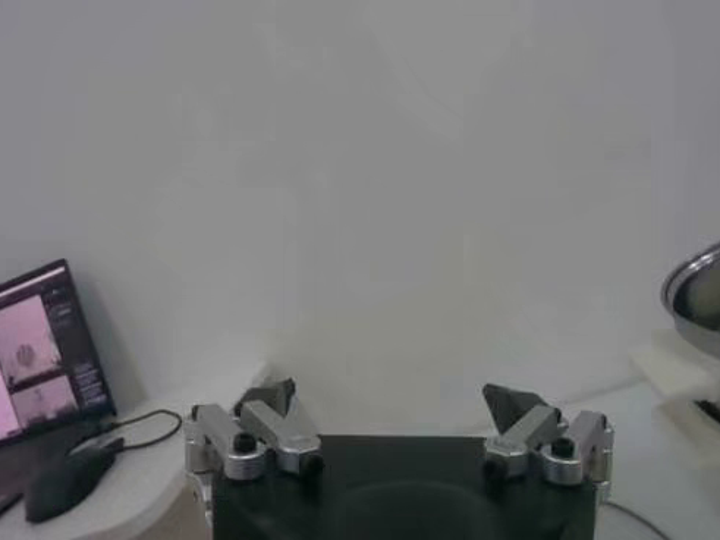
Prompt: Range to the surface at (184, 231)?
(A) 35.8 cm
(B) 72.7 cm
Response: B

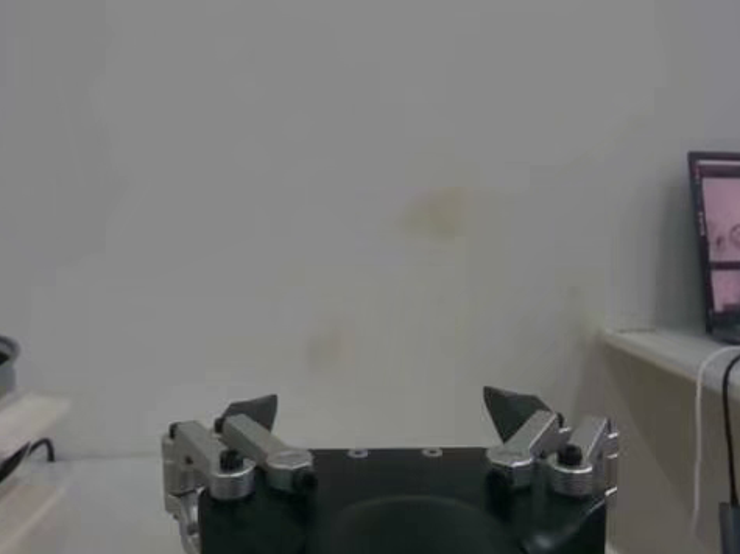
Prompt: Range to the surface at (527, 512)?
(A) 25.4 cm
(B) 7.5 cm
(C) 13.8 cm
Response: C

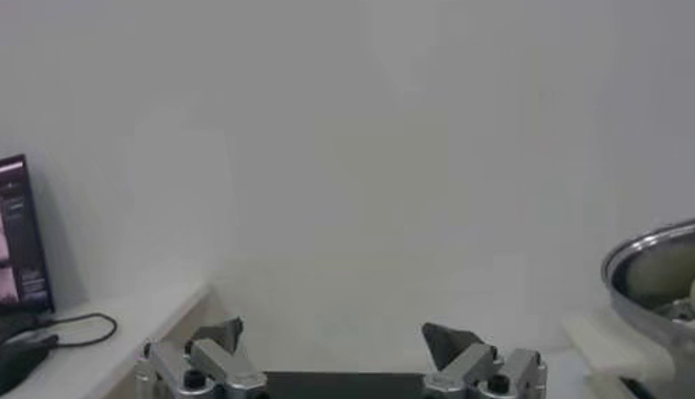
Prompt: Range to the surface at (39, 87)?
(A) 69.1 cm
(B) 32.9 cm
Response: A

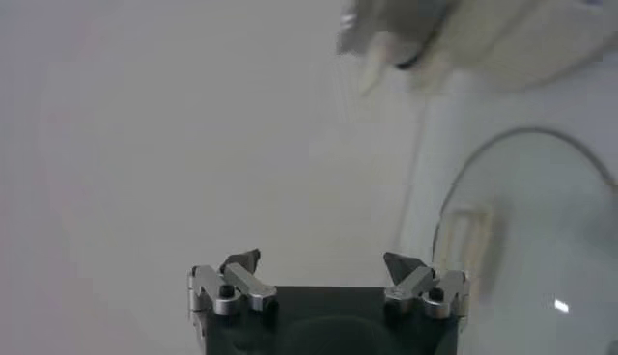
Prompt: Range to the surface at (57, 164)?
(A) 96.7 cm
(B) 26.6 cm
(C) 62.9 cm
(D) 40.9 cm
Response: C

